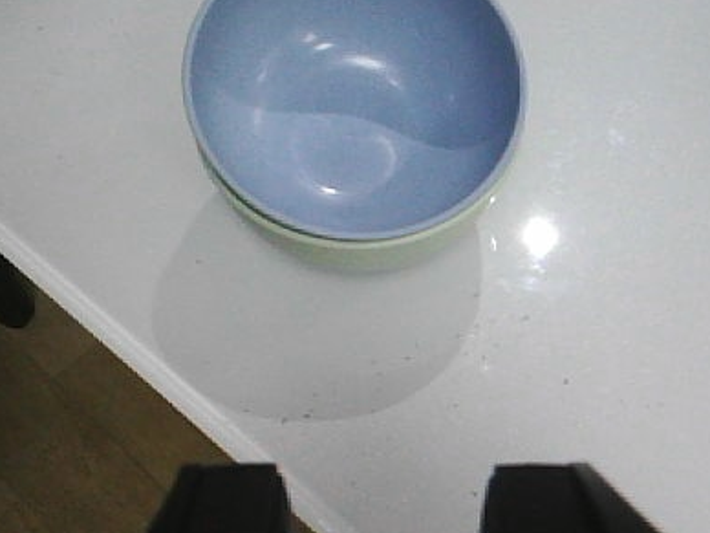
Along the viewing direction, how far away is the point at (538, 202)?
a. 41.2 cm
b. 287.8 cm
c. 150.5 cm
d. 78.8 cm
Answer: a
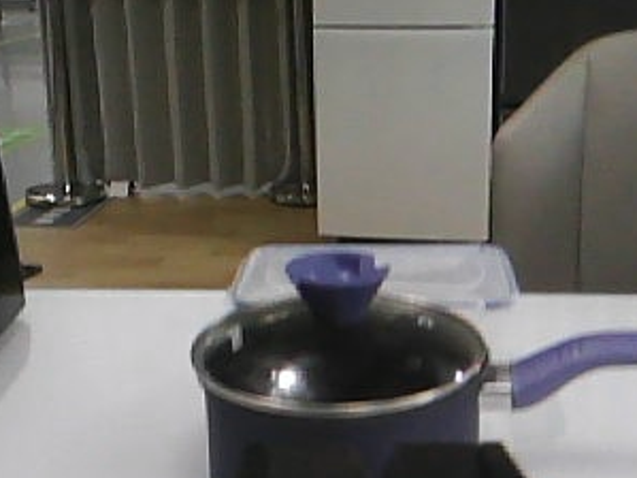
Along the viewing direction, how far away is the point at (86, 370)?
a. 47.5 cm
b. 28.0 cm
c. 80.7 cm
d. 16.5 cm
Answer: c
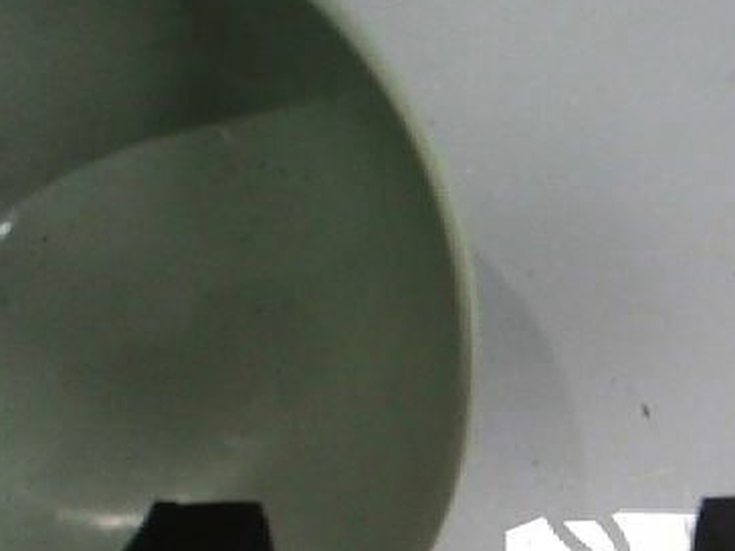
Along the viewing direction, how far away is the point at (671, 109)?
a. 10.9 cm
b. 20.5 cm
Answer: b
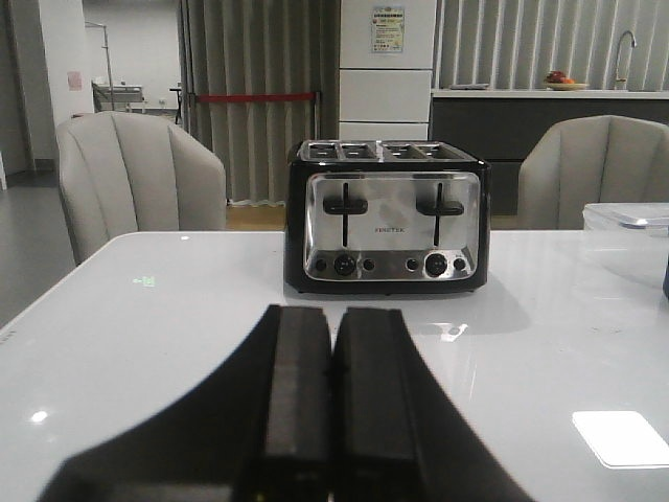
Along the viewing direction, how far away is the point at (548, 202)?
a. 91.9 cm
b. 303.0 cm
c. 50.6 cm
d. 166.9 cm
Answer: d
